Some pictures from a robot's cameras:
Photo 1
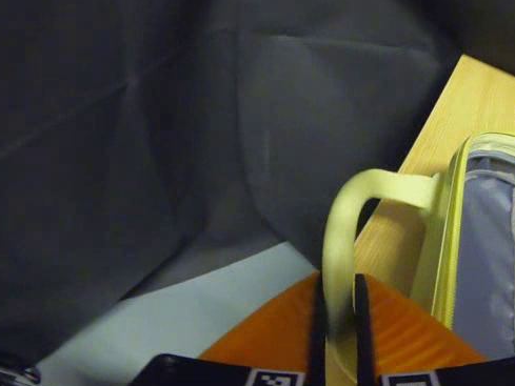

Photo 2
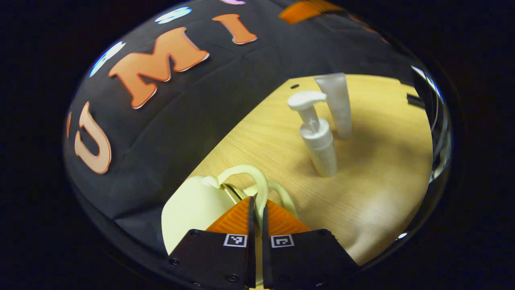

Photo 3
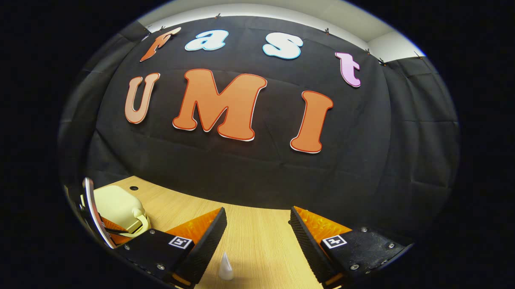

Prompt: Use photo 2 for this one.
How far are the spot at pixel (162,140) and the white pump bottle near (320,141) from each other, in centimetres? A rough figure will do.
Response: ~58 cm

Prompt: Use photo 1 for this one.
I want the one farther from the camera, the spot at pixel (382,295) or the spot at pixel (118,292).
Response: the spot at pixel (118,292)

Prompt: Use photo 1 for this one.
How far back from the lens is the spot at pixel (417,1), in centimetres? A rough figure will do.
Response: Approximately 42 cm.

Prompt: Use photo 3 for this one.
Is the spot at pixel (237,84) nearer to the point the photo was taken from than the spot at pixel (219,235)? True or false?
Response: False.

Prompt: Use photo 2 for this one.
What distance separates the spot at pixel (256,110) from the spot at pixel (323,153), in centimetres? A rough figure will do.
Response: My estimate is 56 cm.

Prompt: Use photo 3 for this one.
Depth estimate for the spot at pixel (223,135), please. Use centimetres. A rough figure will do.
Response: Looks like 53 cm.

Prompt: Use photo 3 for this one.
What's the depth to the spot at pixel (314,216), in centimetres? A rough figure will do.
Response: The spot at pixel (314,216) sits about 11 cm away.

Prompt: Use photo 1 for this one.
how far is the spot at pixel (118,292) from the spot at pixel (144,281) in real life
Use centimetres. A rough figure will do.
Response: roughly 8 cm

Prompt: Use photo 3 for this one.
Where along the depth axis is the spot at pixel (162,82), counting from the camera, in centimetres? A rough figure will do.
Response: It's 49 cm away.

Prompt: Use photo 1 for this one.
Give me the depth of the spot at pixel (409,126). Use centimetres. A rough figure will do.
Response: Close to 59 cm.

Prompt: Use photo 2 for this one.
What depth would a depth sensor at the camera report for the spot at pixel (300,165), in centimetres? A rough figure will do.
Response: The camera is 29 cm from the spot at pixel (300,165).

